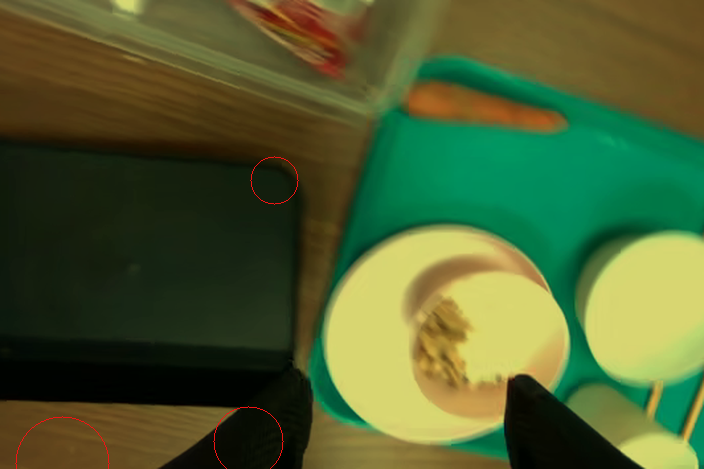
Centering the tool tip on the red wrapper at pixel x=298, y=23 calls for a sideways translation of 71mm to the left.
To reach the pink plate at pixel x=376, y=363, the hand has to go left.
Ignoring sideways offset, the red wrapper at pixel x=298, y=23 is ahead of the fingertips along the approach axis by 236mm.
